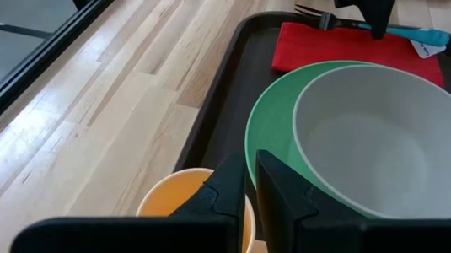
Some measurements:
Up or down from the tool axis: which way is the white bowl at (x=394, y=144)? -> down
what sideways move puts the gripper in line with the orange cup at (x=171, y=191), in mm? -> left 56
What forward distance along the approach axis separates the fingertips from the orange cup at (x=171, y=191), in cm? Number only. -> 8.8
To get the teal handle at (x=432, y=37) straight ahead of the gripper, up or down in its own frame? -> up
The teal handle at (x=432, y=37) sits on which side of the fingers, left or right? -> right
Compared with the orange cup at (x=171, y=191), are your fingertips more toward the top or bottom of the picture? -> Top
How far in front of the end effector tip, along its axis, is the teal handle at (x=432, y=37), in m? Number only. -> 0.316
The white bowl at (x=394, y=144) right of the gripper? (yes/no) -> Yes
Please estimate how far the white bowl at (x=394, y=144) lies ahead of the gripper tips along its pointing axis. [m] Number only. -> 0.181
